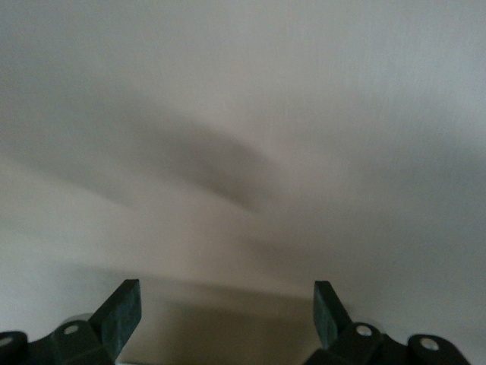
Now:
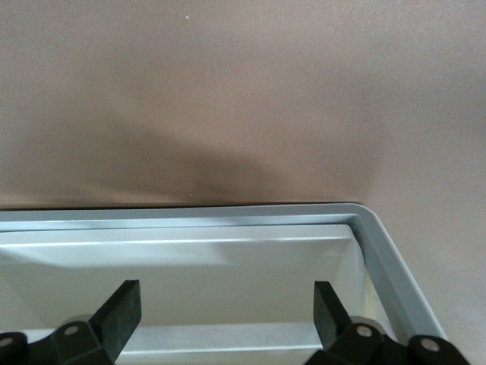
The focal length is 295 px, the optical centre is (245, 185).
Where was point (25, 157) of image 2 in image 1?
[160, 343]
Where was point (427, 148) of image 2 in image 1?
out of view
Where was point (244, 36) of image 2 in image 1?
[302, 321]
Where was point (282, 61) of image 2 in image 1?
hidden
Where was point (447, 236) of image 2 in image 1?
out of view
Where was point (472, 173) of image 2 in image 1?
out of view
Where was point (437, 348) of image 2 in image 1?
on the gripper
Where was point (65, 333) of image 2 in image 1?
on the gripper
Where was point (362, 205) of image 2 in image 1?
out of view
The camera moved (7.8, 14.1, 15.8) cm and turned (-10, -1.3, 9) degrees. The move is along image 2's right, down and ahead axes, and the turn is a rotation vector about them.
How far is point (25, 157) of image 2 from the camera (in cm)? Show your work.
In image 1: (160, 343)
Lens distortion: small
Without the rotation = (160, 343) rotated by (10, 1.3, -9) degrees = (193, 291)
Shift in x = 193 − 25 = 168 px
Pixels from centre = 193 − 245 = -52 px
Depth = (focal length × move right − pixels from centre × move ahead) ÷ shift = (295 × 7.8 − (-52) × 15.8) ÷ 168 = (2301 − (-821.6)) ÷ 168 = 3122.6 ÷ 168 = 18.6 cm
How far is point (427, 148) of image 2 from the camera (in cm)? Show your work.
In image 1: out of view, so can't triangulate
Depth ≈ 18.0 cm
